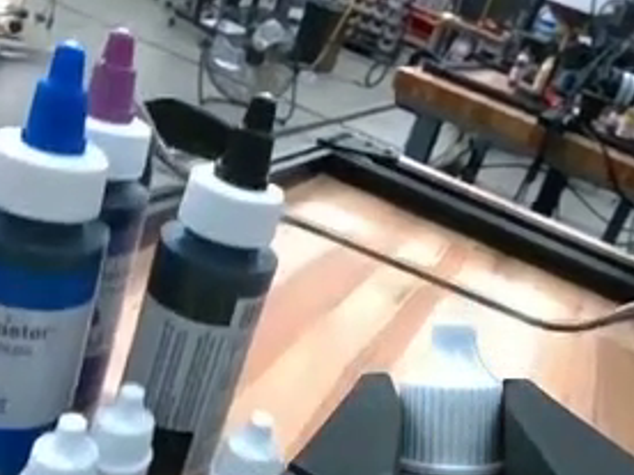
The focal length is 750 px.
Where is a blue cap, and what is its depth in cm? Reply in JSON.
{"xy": [60, 102], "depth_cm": 16.5}
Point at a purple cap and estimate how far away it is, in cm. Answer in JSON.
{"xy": [111, 81], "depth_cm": 19.9}
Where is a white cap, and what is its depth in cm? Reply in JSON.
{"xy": [453, 395], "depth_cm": 9.8}
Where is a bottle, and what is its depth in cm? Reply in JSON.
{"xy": [31, 237], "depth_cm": 16.8}
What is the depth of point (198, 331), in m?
0.203
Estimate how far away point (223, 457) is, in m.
0.196
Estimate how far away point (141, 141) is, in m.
0.207
